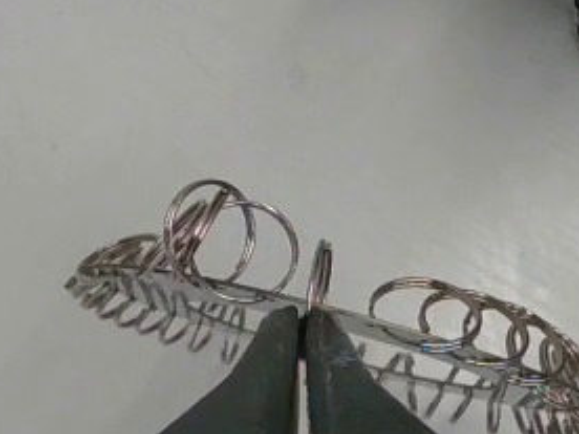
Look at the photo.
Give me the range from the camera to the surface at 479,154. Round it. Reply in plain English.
The depth of the surface at 479,154 is 36 centimeters.
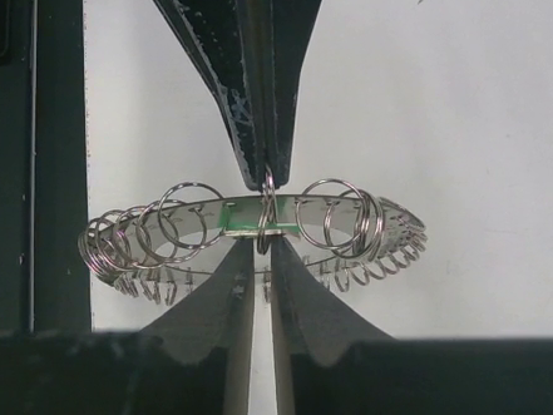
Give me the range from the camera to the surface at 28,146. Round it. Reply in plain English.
The depth of the surface at 28,146 is 32 centimeters.
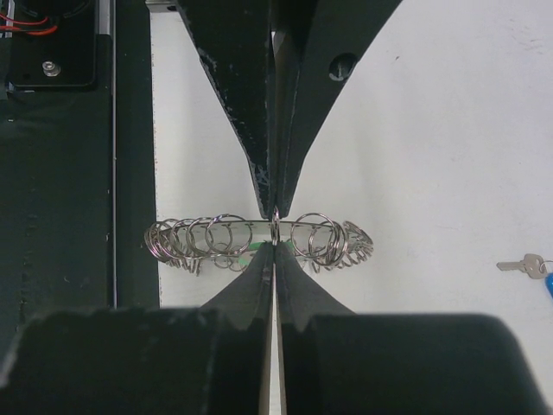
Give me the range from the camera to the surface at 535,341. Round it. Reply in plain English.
The depth of the surface at 535,341 is 31 centimeters.
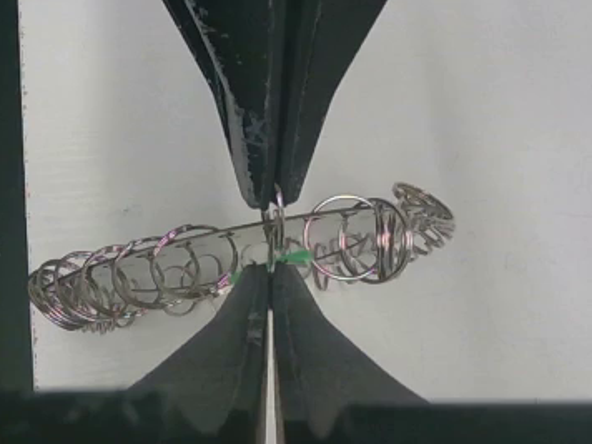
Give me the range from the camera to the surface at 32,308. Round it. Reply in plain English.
The depth of the surface at 32,308 is 28 centimeters.
